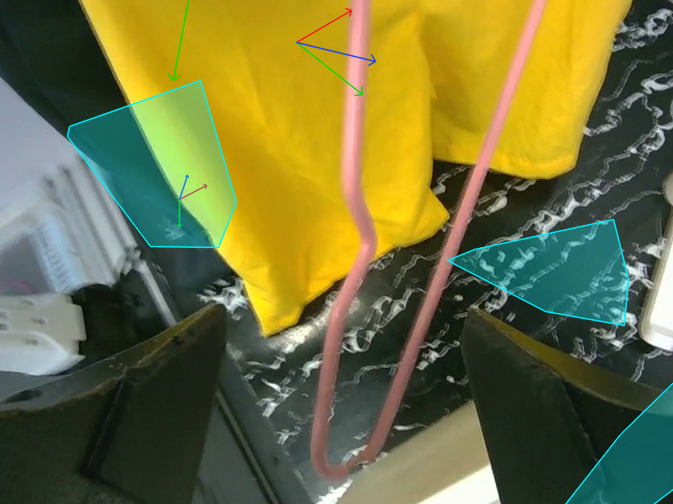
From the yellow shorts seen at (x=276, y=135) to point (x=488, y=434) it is 234 mm.
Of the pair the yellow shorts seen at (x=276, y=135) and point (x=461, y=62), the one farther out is point (x=461, y=62).
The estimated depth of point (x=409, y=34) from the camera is 310 mm.
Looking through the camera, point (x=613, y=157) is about 497 mm away.
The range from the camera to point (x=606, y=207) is 483 mm.
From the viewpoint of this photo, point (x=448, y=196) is 521 mm away.
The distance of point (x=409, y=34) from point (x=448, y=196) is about 243 mm.
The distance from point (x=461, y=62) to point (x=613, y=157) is 263 mm.
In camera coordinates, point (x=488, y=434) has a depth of 119 mm.
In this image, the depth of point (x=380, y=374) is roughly 477 mm.
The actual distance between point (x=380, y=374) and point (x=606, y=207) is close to 320 mm.
